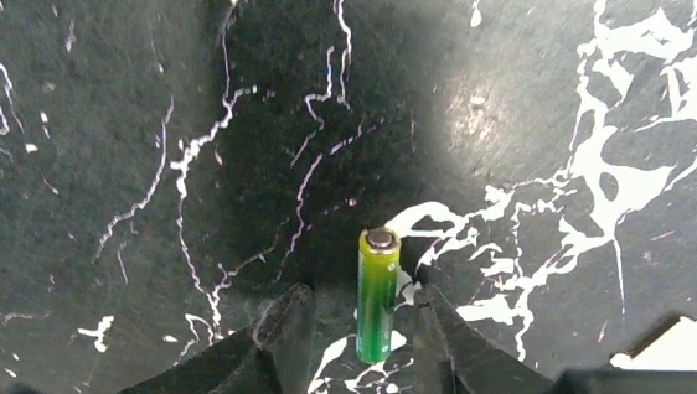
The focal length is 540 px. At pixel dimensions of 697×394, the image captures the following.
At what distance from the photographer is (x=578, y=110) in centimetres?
12.0

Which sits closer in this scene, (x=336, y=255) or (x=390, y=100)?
(x=390, y=100)

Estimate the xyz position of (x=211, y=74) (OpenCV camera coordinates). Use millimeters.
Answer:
(-28, -25, 117)

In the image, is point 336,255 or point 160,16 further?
point 336,255

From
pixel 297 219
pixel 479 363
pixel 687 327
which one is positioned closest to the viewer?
pixel 479 363

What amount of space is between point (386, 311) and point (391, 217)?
0.028 m

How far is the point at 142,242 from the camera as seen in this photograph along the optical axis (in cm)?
14.1

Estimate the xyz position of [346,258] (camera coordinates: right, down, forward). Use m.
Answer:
(0.000, 0.017, 0.144)

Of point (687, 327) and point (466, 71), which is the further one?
point (687, 327)

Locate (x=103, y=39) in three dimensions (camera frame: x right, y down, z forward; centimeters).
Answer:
(-4.9, -3.1, 11.3)

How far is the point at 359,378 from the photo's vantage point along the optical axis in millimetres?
172

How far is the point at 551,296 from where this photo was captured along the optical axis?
0.152 meters

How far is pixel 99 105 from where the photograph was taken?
121mm

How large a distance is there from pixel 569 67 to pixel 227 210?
0.086 metres

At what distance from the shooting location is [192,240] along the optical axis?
0.462ft

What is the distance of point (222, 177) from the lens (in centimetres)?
13.0

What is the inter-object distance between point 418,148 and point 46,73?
0.080 metres

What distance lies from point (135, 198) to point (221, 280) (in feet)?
0.103

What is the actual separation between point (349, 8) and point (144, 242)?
0.079m

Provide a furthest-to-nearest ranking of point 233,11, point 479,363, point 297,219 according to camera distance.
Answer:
point 297,219 → point 233,11 → point 479,363

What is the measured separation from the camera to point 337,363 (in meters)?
0.168

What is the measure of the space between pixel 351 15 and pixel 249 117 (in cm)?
3.1

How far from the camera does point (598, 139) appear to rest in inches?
4.88
